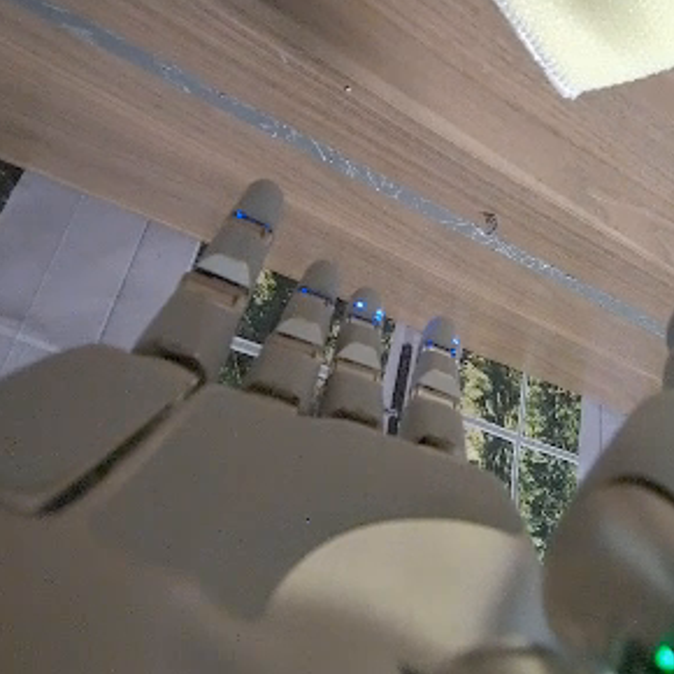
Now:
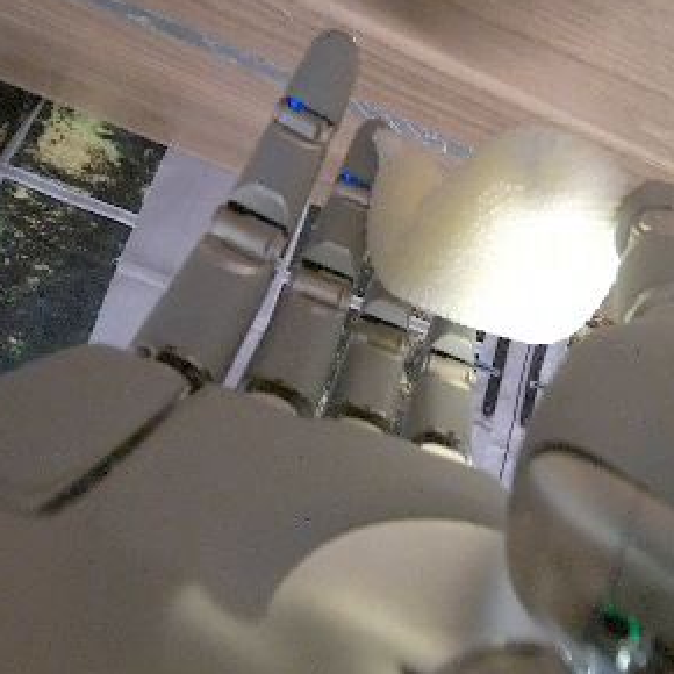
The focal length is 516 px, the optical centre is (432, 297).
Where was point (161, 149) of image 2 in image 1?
[15, 172]
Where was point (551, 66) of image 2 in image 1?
[533, 136]
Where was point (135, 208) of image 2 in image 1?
out of view
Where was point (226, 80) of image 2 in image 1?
[165, 108]
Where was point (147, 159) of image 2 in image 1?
out of view
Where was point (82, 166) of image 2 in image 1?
out of view
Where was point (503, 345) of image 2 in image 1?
[401, 386]
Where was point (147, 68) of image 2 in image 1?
[54, 82]
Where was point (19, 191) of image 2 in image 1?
out of view
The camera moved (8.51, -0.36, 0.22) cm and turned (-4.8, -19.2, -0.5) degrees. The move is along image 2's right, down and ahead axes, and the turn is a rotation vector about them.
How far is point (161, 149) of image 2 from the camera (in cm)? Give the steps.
Same point in image 1: (15, 172)
Lens distortion: small, but non-square pixels can throw off triangulation
Estimated depth ≈ 53.5 cm
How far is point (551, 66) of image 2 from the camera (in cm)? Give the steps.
Same point in image 1: (533, 136)
Lens distortion: small, but non-square pixels can throw off triangulation
Estimated depth ≈ 22.7 cm
